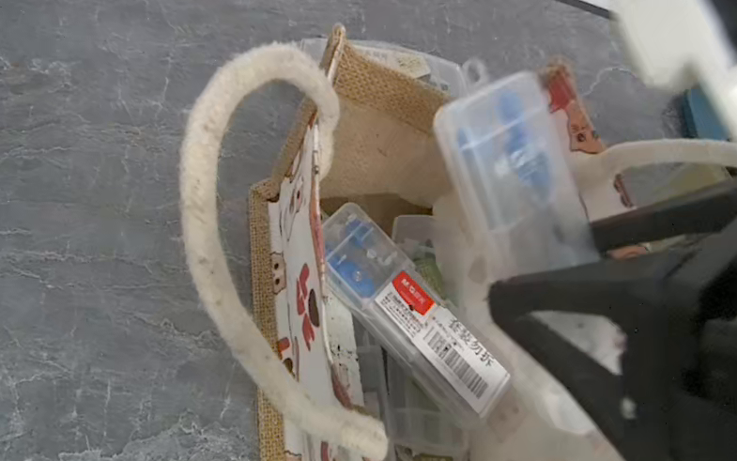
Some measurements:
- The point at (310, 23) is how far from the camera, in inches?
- 18.8 in
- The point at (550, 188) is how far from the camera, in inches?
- 9.7 in
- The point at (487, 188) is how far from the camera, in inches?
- 9.3 in
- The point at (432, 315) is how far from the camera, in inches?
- 13.5 in
